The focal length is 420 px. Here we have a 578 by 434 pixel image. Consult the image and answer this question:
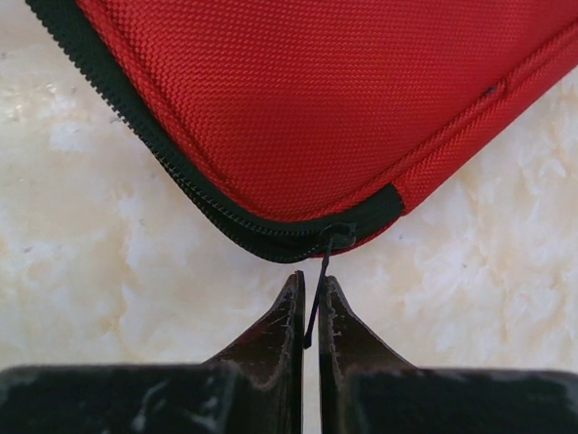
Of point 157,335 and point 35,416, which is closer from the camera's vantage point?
point 35,416

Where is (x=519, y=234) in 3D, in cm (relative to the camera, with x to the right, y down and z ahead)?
(15.8, 1.2, 27.5)

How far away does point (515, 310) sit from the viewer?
0.285 meters

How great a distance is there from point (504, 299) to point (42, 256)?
0.275 metres

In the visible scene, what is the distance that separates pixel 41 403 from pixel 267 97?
11.0cm

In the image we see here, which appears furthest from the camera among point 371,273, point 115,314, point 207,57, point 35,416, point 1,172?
point 371,273

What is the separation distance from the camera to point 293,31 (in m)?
0.128

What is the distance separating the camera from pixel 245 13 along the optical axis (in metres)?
0.129

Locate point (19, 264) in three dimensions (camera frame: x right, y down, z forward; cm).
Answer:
(-11.5, 2.1, 19.0)

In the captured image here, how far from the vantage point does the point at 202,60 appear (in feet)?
0.418

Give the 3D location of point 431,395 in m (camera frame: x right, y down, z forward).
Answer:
(0.011, 0.014, 0.032)

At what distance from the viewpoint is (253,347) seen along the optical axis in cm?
8.4

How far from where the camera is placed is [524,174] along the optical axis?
268mm

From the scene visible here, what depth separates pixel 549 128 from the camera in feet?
0.878

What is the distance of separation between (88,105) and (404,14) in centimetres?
13.6

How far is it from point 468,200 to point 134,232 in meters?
0.193

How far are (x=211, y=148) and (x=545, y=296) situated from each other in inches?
10.97

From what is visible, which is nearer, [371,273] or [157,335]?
[157,335]

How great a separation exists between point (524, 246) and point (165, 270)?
0.768 feet

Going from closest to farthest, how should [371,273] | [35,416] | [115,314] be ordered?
[35,416], [115,314], [371,273]

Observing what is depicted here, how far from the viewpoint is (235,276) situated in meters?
0.219

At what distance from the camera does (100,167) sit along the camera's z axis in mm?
193

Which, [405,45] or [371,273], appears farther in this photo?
[371,273]
